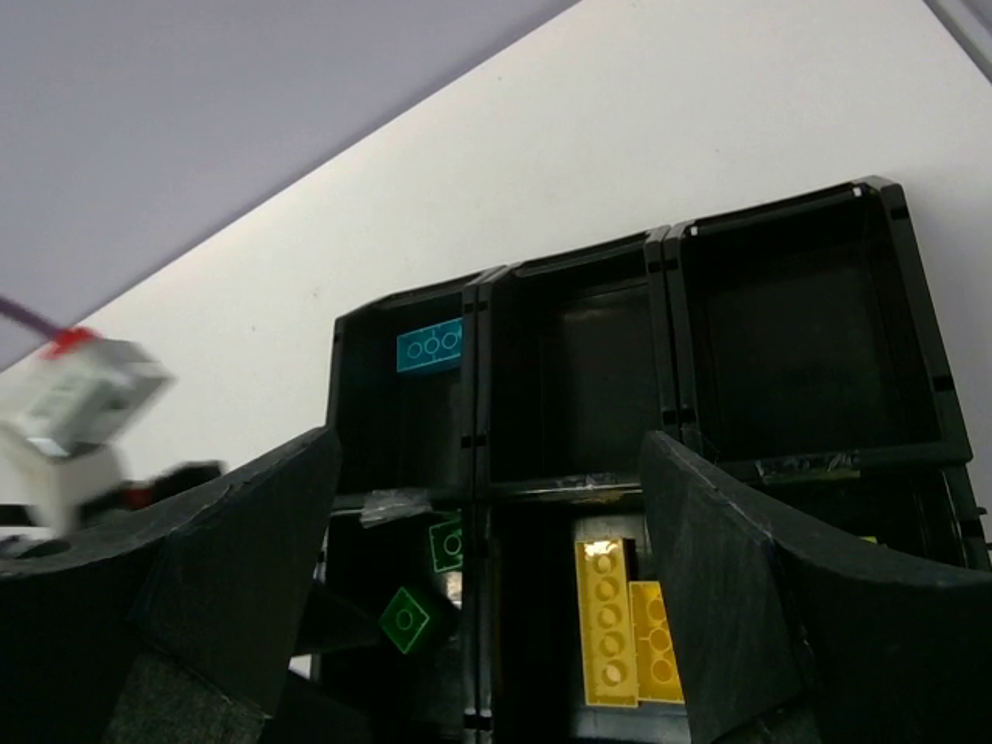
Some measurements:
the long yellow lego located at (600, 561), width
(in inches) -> 1.2
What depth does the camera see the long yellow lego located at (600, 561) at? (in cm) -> 38.2
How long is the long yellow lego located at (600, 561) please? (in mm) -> 95
